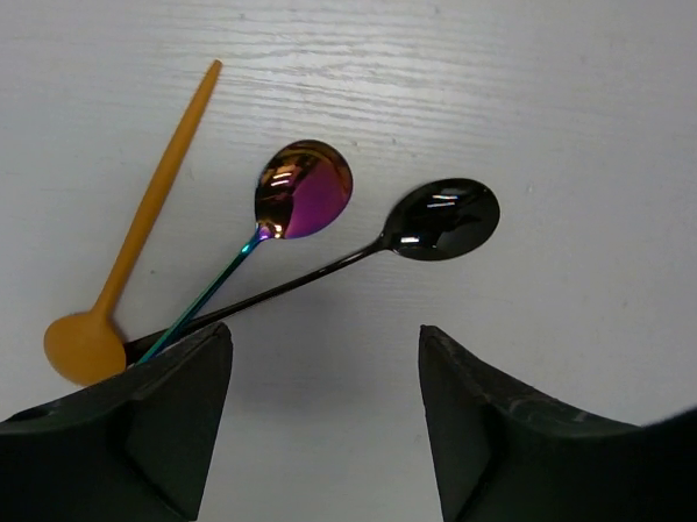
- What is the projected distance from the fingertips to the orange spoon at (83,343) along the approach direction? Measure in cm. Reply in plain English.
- The fingertips would come level with the orange spoon at (83,343) after a forward move of 3.5cm.
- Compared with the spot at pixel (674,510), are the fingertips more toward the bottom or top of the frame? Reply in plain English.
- The fingertips are nearer the top of the frame than the spot at pixel (674,510).
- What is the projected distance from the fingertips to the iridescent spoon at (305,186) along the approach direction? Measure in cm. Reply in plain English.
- The fingertips would come level with the iridescent spoon at (305,186) after a forward move of 7.6cm.
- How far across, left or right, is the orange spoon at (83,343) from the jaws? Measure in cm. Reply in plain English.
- The lateral shift required before the jaws line up with the orange spoon at (83,343) is 12.0cm left.
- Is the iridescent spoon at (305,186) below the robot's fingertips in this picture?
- No.
